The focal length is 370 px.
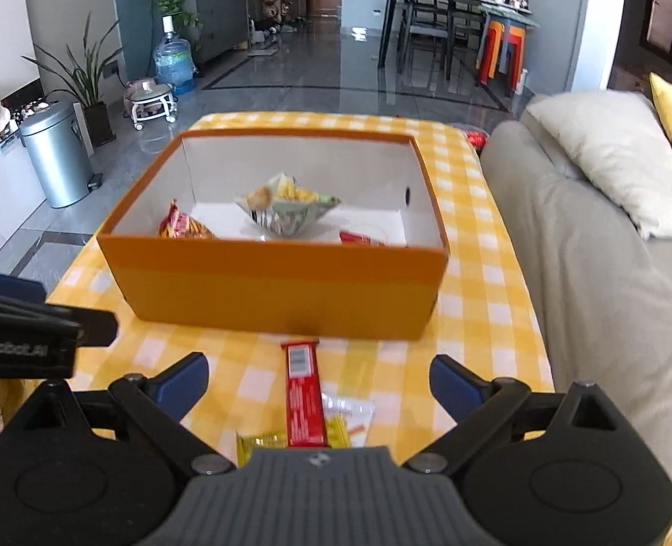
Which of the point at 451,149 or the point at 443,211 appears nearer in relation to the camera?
the point at 443,211

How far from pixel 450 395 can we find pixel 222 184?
0.43 meters

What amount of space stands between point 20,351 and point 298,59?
131.45 inches

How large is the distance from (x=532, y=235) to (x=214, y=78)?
2599mm

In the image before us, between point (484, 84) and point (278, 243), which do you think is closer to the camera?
point (278, 243)

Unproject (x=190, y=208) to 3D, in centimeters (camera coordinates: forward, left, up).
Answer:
(47.2, 19.9, 8.8)

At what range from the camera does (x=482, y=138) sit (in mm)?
987

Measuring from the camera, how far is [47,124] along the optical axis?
0.96 meters

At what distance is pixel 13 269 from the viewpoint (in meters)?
0.94

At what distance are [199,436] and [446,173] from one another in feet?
1.70

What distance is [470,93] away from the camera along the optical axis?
7.623ft

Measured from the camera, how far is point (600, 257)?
47.2cm

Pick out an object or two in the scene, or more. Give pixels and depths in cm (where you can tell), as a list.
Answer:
- yellow packet (263,440)
- beige sofa (597,259): 47.5 cm
- metal bin (58,156): 106.2 cm
- chips bag (287,207): 37.2 cm
- long red bar (304,396): 26.9 cm
- orange box (277,293): 30.0 cm

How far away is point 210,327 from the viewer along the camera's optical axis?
341mm

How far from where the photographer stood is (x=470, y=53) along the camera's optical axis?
3375 mm

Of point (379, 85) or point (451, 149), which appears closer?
point (451, 149)

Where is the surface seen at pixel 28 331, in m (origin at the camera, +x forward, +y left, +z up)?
(0.097, 0.110, -0.021)

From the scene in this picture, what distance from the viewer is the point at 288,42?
11.322ft
